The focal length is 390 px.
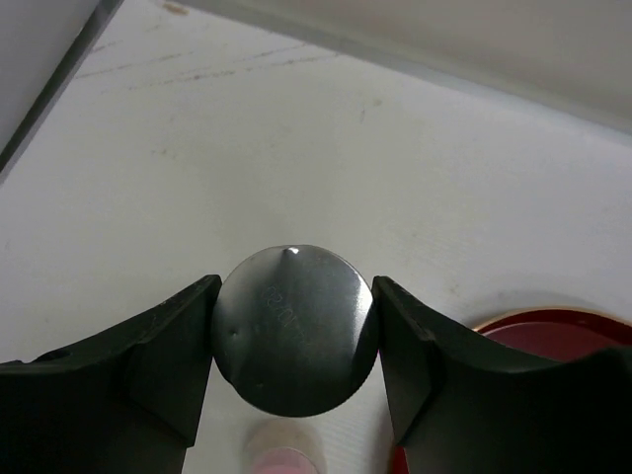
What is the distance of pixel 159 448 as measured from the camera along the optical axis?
0.298 feet

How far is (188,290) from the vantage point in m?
0.127

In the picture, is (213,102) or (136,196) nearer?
(136,196)

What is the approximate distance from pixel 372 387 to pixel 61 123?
1.260ft

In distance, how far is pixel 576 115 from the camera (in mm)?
405

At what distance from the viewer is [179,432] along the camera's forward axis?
10.4cm

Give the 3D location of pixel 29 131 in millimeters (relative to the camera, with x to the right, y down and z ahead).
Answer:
(-276, -109, 376)

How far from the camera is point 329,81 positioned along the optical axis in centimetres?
40.3

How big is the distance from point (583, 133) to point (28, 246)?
0.554 meters

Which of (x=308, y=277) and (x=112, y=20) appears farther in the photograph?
(x=112, y=20)

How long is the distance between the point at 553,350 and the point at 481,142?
20.7cm

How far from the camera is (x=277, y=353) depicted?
118mm

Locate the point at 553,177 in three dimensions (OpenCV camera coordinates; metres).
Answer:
(0.246, -0.066, 0.383)

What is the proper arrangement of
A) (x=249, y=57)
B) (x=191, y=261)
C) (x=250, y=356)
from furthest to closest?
1. (x=249, y=57)
2. (x=191, y=261)
3. (x=250, y=356)

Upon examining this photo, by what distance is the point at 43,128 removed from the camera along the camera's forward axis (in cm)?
37.3

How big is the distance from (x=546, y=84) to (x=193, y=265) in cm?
39.8

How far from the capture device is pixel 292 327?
0.120 m

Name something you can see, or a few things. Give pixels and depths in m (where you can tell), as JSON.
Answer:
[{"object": "blurry pink cap", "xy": [284, 461]}, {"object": "red tray", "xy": [553, 334], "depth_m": 0.333}, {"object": "silver-capped jar", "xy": [293, 326], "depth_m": 0.120}]
